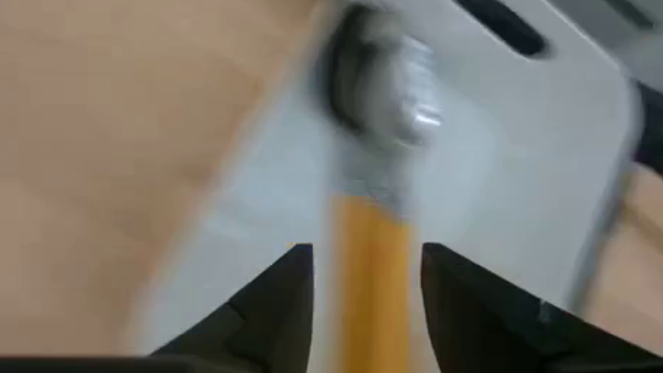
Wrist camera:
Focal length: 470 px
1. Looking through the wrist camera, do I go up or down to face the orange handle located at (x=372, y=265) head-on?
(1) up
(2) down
2
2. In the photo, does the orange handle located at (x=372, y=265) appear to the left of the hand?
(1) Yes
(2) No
2
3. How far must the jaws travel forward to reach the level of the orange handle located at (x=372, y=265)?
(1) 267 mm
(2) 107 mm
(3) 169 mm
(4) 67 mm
2
